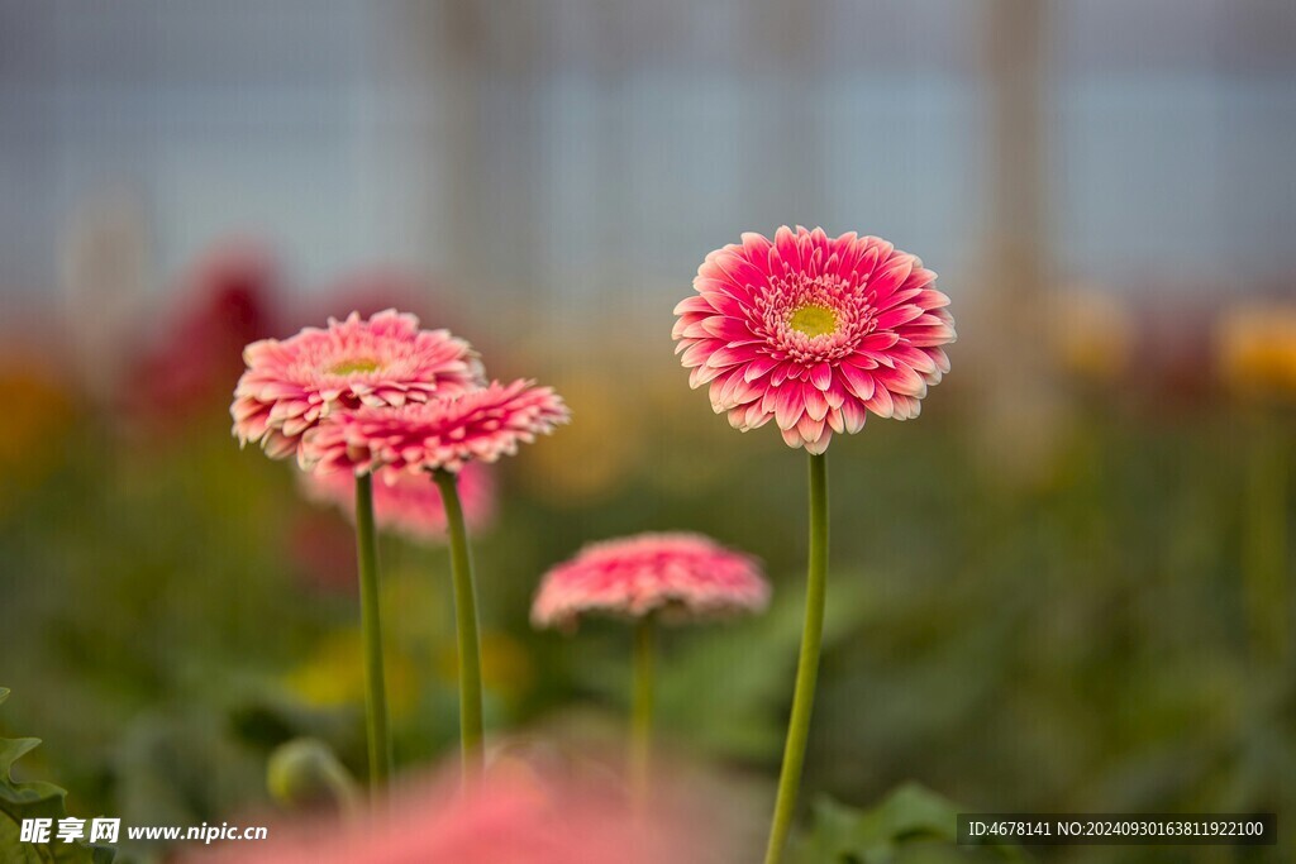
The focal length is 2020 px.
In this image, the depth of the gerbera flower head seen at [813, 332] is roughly 29.2 inches.
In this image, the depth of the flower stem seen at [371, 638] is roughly 29.8 inches.
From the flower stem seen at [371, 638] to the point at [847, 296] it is 8.6 inches.
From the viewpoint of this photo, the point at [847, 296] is 29.1 inches away.
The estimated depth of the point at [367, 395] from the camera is 29.1 inches.
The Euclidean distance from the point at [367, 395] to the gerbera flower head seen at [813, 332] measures 6.5 inches.
